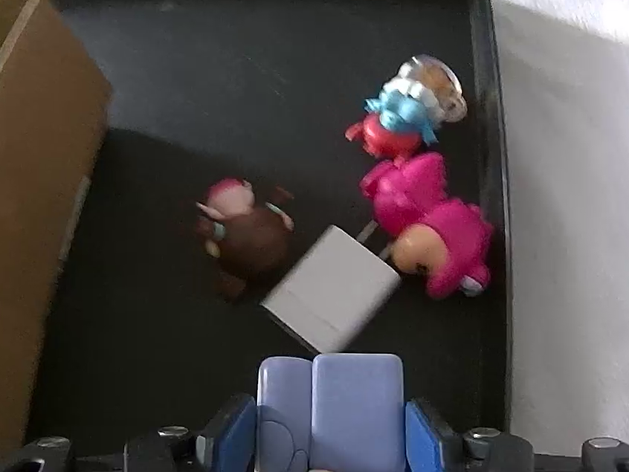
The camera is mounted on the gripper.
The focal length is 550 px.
Query: Grasp planning: width of the brown figurine, in inches?
Result: 1.4 inches wide.
Query: Find the depth of the brown figurine. Use inches.
Result: About 9.0 inches.
